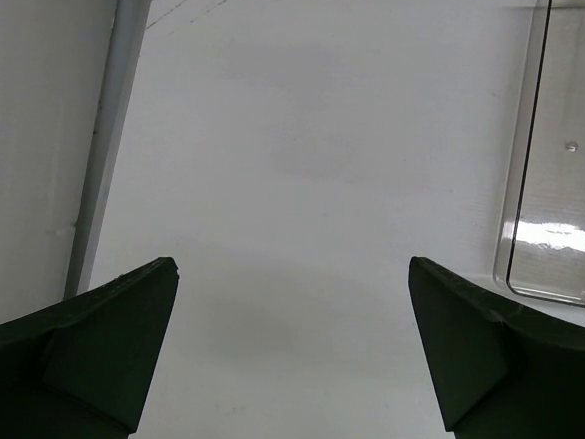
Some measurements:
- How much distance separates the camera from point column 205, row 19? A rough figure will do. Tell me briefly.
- Somewhere near 0.41 meters.
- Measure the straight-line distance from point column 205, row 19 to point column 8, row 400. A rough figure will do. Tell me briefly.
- Approximately 0.42 meters.
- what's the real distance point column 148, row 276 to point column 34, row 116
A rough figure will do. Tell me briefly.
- Best guess: 0.42 meters.
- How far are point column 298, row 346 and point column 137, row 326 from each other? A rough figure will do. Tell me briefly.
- Estimated: 0.24 meters.
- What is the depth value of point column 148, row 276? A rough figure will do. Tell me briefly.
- The depth is 0.13 meters.
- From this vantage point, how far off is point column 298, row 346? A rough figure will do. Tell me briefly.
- Approximately 0.34 meters.
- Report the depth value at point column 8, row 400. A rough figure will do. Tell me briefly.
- Point column 8, row 400 sits about 0.07 meters away.
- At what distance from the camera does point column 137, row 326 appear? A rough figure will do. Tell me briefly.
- Estimated at 0.12 meters.
